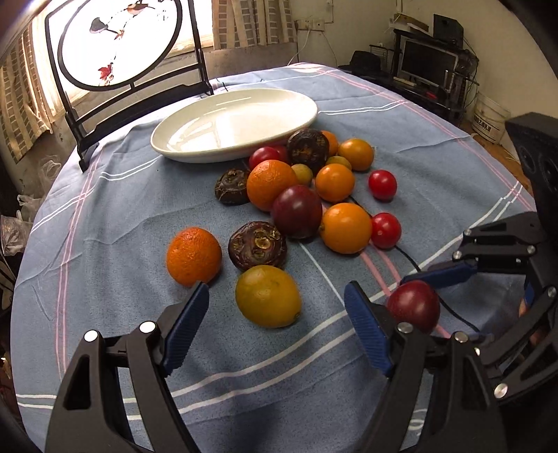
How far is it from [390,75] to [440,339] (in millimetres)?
1419

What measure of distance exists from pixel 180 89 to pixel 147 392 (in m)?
0.55

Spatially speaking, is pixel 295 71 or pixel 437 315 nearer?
pixel 437 315

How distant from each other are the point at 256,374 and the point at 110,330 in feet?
0.41

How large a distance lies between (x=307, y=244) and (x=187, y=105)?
0.35 metres

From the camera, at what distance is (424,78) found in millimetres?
903

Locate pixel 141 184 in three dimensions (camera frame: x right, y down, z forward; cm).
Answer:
(-17.9, -6.0, 24.1)

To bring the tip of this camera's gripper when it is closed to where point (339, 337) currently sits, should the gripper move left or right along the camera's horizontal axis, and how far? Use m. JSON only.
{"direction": "right", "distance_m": 0.041}

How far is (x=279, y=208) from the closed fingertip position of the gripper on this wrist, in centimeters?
5.7

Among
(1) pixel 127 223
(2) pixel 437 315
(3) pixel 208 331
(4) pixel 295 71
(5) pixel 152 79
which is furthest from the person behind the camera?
(4) pixel 295 71

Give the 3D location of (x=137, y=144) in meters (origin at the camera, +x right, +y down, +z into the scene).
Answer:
(-0.270, -0.166, 0.333)

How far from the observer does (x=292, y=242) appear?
170mm

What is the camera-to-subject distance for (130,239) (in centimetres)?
18.1

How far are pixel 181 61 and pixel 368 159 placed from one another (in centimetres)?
113.9

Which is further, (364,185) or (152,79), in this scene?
(152,79)

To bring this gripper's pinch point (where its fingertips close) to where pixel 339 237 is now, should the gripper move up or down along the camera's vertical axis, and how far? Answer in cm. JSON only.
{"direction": "up", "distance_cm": 2.9}

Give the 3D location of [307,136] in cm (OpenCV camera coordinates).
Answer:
(3.1, -9.0, 19.3)

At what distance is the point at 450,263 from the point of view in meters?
0.11

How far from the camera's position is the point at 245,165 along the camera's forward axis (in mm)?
244

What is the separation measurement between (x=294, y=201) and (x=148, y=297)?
0.451 feet

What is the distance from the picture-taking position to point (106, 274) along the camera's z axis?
15.6 cm

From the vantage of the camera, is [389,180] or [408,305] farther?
[389,180]

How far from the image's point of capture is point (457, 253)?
0.11 meters

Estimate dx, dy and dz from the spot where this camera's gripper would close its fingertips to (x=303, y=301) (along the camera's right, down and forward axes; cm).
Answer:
(1.9, 1.4, 0.7)

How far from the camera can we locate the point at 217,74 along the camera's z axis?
923 mm

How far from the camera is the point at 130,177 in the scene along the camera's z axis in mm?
256

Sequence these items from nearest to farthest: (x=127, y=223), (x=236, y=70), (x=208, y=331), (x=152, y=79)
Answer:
(x=208, y=331)
(x=127, y=223)
(x=152, y=79)
(x=236, y=70)
